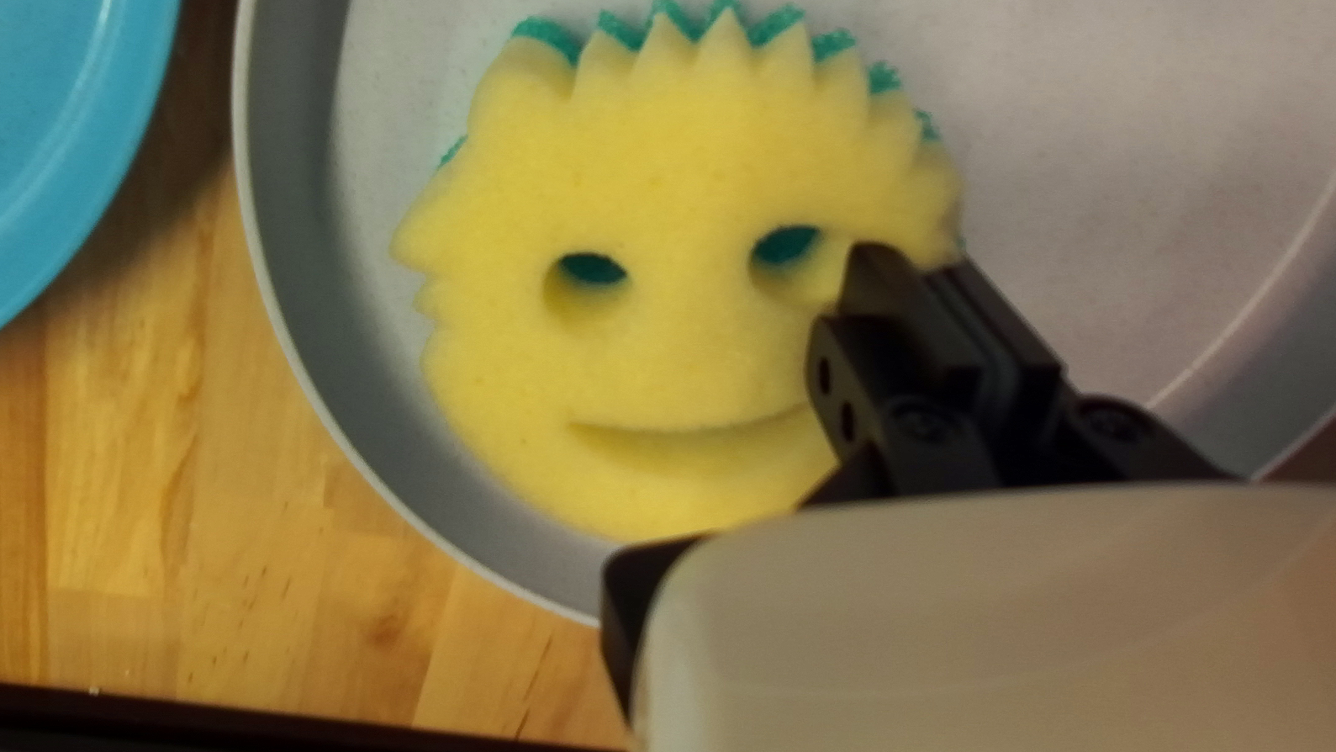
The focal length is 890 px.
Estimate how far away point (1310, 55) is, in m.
0.186
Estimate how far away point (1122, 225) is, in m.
0.202
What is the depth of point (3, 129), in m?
0.175
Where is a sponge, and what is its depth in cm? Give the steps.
Location: (635, 347)
Endpoints: (523, 499), (803, 24)
Span in the image = √((803 − 523)² + (499 − 24)²) = 551 px
Real span ≈ 9.9 cm
Distance = focal length × real span ÷ span in the image = 890 × 9.9 ÷ 551 = 16.0 cm
